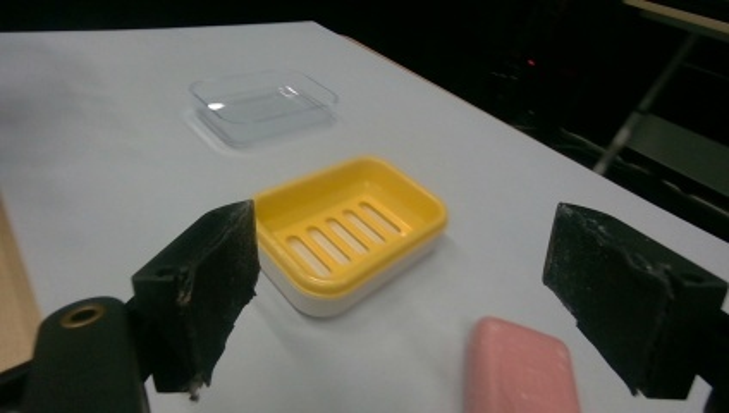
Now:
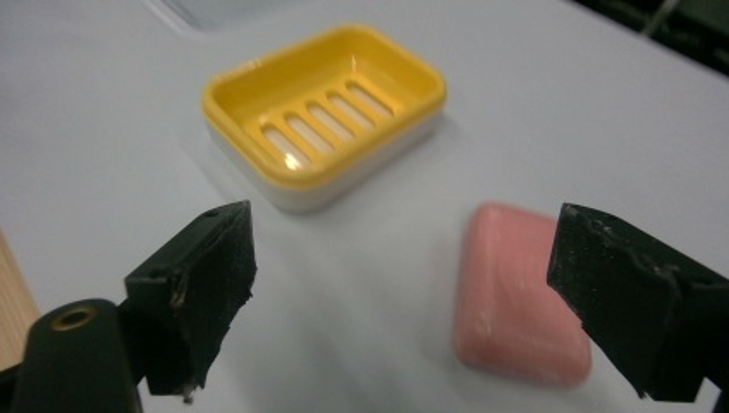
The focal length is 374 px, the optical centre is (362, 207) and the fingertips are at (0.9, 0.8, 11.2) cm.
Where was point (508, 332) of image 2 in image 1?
out of view
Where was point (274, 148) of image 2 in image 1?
[298, 257]
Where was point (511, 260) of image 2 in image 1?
[512, 371]
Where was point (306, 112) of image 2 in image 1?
[326, 227]
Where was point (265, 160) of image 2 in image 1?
[292, 266]
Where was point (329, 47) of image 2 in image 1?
[347, 172]
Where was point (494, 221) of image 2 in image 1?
[495, 334]
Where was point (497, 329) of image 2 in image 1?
out of view
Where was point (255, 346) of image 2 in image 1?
out of view
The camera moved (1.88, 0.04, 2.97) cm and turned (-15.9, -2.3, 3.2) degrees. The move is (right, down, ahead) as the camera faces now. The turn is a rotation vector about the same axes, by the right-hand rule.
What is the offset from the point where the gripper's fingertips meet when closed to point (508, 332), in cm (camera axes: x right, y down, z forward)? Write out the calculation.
In image 1: out of view, so can't triangulate
Estimated depth ≈ 14.8 cm
Right of the camera = (x - centre x) * depth / focal length = (508 - 362) * 14.8 / 374 = 5.8 cm
Down from the camera = (y - centre y) * depth / focal length = (332 - 207) * 14.8 / 374 = 4.9 cm
Offset = (right, down, depth) - fingertips = (5.8, 4.9, 14.8) - (0.9, 0.8, 11.2) = (4.9, 4.1, 3.6) cm
Would the fingertips close on that exact spot? no
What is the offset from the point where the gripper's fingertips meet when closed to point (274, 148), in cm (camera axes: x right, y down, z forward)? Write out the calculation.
In image 1: (298, 257)
Lens distortion: small
Corrected for the turn = (298, 257) rotated by (15.9, 2.3, -3.2) degrees = (313, 156)
Parallax in x = 313 - 274 = 39 px
Pixels from centre = 313 - 362 = -49 px
Depth = (focal length * move right - pixels from centre * move ahead) / parallax = (374 * 1.88 - (-49) * 2.97) / 39 = (703.12 - (-145.53)) / 39 = 848.65 / 39 = 21.8 cm
Right of the camera = (x - centre x) * depth / focal length = (274 - 362) * 21.8 / 374 = -5.1 cm
Down from the camera = (y - centre y) * depth / focal length = (148 - 207) * 21.8 / 374 = -3.4 cm
Offset = (right, down, depth) - fingertips = (-5.1, -3.4, 21.8) - (0.9, 0.8, 11.2) = (-6.0, -4.2, 10.6) cm
Would the fingertips close on that exact spot? no
